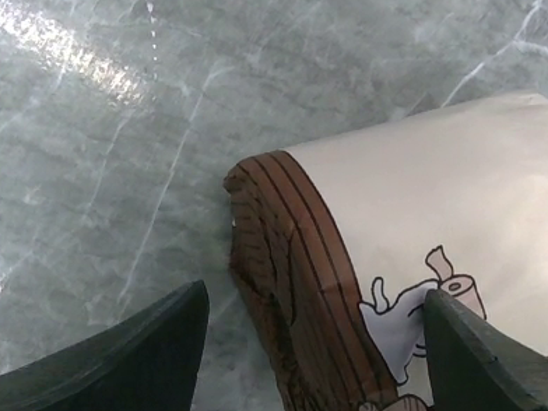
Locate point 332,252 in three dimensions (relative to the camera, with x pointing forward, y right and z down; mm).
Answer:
(140, 15, 12)

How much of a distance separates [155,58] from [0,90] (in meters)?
0.052

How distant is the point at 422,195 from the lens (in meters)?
0.150

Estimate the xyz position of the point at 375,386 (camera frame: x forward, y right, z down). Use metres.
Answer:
(0.137, 0.026, 0.047)

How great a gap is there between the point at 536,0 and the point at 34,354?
0.271m

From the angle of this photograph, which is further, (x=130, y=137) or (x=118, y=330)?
(x=130, y=137)

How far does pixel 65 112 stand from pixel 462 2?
0.176 m

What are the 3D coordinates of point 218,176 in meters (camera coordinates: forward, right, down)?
(0.220, -0.021, -0.011)

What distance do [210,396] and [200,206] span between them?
0.080m

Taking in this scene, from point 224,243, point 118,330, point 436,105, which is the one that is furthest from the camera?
point 436,105

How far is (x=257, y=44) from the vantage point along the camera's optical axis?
0.722 ft

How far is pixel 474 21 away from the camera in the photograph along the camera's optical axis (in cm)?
25.0

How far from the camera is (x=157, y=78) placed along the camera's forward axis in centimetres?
20.9

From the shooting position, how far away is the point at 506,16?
256 mm

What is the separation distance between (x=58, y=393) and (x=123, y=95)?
0.479 ft

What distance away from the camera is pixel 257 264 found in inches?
7.22

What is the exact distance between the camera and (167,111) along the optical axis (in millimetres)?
212

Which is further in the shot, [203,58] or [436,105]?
[436,105]

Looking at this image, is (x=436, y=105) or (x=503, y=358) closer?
(x=503, y=358)

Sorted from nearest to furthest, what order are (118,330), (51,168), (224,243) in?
(118,330)
(51,168)
(224,243)

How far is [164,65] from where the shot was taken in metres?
0.210

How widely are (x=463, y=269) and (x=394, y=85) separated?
119 millimetres

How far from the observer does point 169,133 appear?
213 mm
